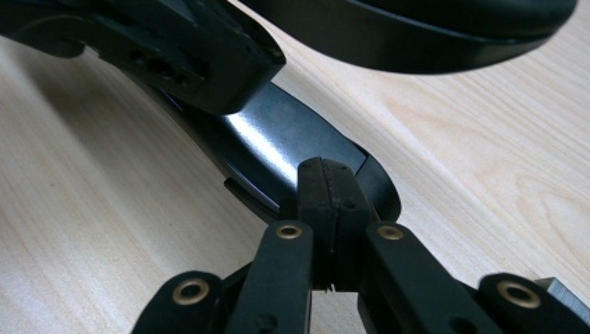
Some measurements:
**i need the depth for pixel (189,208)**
12.1 cm

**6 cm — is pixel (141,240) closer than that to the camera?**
no

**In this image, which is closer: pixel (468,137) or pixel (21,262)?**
pixel (21,262)

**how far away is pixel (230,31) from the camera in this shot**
7.1 cm

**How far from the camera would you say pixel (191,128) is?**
12.9 cm

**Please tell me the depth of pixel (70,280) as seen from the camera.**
10.4 cm

